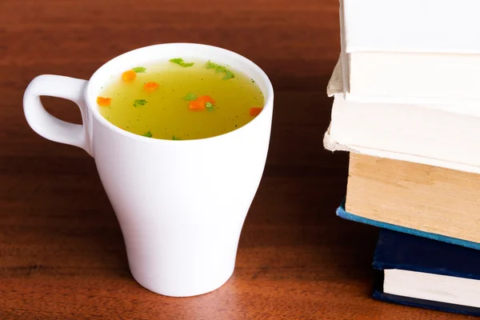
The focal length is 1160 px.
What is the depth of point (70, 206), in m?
0.634
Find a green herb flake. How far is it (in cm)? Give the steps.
Location: (220, 70)
Endpoints: (206, 62), (234, 77)
Apparent size = sqrt((234 - 206)^2 + (77 - 62)^2) = 32 px
True size ≈ 1.6 cm
Distance from the camera = focal length * true size / apparent size = 1160 * 1.6 / 32 = 58.0 cm
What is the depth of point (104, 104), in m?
0.567
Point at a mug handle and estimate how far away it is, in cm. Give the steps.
Location: (51, 122)
Endpoints: (36, 77), (92, 156)
Apparent size = sqrt((92 - 36)^2 + (156 - 77)^2) = 97 px
True size ≈ 4.8 cm
Distance from the camera = focal length * true size / apparent size = 1160 * 4.8 / 97 = 57.4 cm
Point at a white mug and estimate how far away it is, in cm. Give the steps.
Location: (165, 175)
Endpoints: (95, 72), (232, 271)
Apparent size = sqrt((232 - 95)^2 + (271 - 72)^2) = 242 px
True size ≈ 11.7 cm
Distance from the camera = focal length * true size / apparent size = 1160 * 11.7 / 242 = 56.1 cm
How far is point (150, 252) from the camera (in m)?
0.587
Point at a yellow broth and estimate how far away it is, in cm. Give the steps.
Location: (178, 100)
Endpoints: (97, 102), (263, 98)
Apparent size = sqrt((263 - 97)^2 + (102 - 98)^2) = 166 px
True size ≈ 8.3 cm
Distance from the camera = focal length * true size / apparent size = 1160 * 8.3 / 166 = 58.0 cm
